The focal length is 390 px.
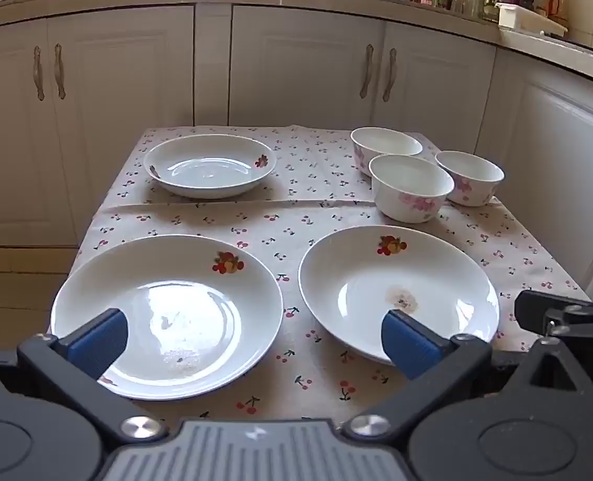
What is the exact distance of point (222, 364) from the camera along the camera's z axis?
276 millimetres

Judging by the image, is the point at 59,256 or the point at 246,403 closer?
the point at 246,403

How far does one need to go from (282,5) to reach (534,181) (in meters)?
0.779

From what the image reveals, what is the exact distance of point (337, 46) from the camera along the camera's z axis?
0.885 meters

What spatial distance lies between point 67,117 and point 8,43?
0.884 feet

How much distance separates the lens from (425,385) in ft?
0.250

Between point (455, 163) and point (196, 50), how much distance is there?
2.096 ft

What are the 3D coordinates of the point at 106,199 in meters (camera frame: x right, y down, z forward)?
(-0.246, -0.052, 0.463)

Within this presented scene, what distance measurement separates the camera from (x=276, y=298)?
304 mm

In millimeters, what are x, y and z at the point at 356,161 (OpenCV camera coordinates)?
(93, -119, 585)

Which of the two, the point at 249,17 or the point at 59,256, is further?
the point at 59,256

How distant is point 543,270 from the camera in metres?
0.414

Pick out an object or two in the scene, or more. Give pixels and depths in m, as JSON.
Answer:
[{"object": "small tabletop", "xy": [522, 230], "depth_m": 0.493}]

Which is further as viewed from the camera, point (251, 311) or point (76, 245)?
point (76, 245)

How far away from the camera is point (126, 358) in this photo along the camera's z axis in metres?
0.271

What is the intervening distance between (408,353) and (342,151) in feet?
1.869

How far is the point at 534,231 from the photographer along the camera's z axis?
0.903m

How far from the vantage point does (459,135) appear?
1090 millimetres
